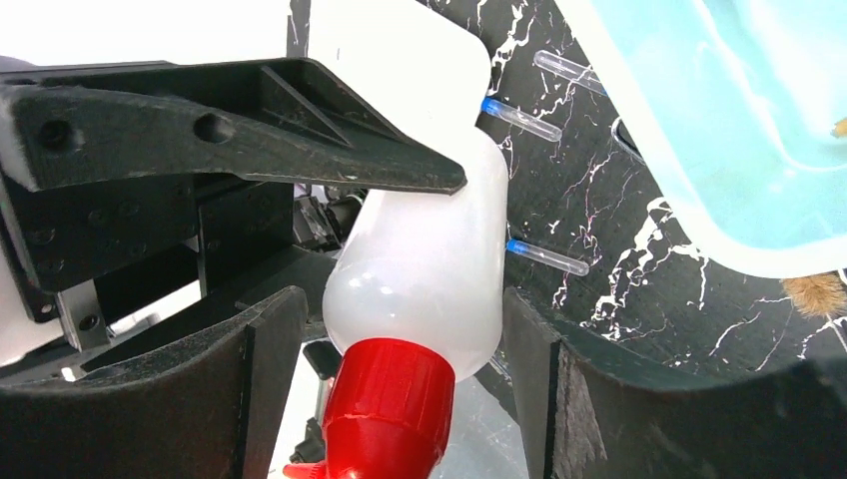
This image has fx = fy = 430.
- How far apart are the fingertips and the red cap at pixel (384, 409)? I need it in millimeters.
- 49 millimeters
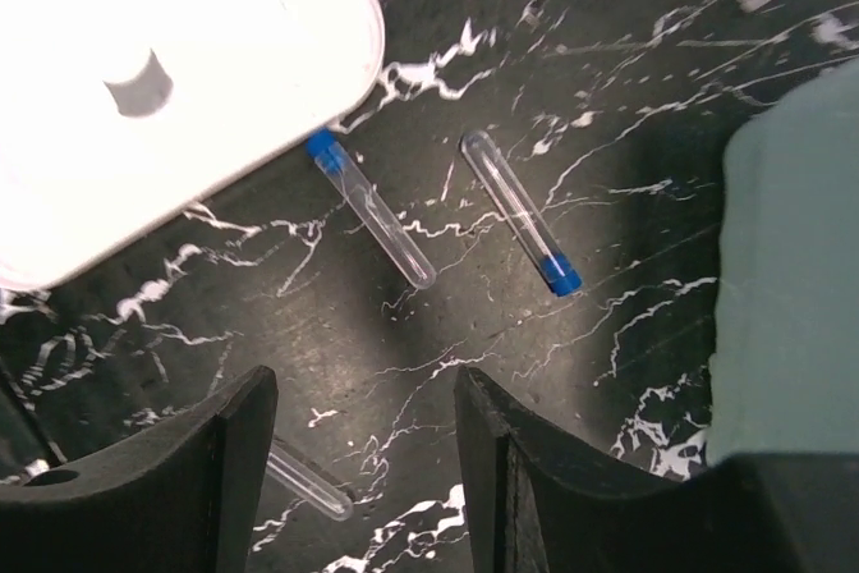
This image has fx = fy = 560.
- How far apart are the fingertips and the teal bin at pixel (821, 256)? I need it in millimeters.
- 148 millimeters
